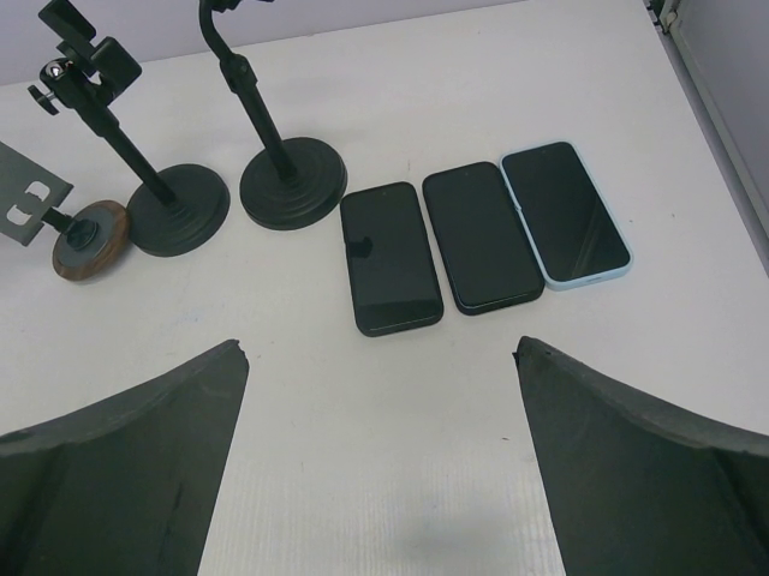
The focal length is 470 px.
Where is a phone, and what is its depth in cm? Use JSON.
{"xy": [489, 261], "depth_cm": 40.0}
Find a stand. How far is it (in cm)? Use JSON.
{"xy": [180, 207], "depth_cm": 47.8}
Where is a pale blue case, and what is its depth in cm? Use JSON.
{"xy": [609, 275], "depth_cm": 38.2}
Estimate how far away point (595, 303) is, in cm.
37.9
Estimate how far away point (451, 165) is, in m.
0.469
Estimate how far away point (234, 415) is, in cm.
13.8
